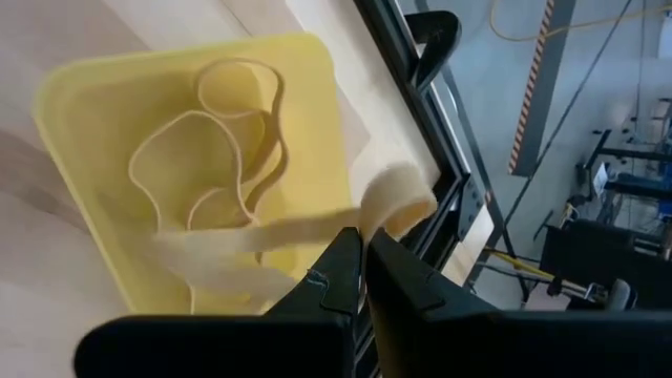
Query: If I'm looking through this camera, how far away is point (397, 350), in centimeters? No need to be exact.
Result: Looks like 7 cm.
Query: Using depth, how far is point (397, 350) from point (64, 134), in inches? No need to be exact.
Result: Approximately 7 in.
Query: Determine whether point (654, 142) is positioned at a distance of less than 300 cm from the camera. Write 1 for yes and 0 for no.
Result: 0
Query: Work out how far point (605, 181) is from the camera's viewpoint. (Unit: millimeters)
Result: Point (605, 181) sits about 3895 mm away.
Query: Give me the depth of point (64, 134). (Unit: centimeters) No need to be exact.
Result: I'd estimate 17 cm.
